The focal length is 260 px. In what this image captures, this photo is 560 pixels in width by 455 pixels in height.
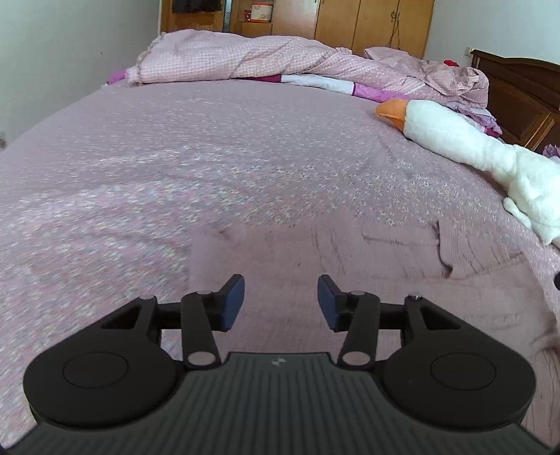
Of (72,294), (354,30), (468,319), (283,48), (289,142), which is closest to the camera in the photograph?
(72,294)

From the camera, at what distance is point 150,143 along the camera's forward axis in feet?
1.31

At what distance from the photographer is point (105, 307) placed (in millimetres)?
179

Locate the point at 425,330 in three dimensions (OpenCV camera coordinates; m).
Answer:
(0.045, 0.035, 0.068)

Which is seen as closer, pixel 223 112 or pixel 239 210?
pixel 239 210

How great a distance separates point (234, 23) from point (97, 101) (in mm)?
2534

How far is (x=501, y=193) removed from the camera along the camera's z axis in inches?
18.40

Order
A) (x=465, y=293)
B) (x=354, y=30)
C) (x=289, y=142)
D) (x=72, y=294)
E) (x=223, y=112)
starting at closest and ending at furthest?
(x=72, y=294), (x=465, y=293), (x=289, y=142), (x=223, y=112), (x=354, y=30)

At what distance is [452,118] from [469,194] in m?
0.23

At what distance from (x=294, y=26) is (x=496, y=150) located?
2.41 m

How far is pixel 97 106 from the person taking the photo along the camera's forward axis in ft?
1.81

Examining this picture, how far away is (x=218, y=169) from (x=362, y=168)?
0.23 m

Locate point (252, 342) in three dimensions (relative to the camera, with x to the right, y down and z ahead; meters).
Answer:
(-0.023, 0.094, 0.184)

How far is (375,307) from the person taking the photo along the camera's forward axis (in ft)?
0.29

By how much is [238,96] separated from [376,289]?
2.070ft

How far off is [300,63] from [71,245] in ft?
3.12

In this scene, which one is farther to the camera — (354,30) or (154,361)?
(354,30)

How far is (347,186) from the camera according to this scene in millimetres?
374

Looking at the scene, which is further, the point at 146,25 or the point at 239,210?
the point at 146,25

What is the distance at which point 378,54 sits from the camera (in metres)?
1.11

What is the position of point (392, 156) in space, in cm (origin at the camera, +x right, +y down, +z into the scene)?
(22.4, -12.7, 48.7)

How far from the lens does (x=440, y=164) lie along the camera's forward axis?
50.6cm

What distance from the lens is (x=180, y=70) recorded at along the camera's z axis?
0.74 metres
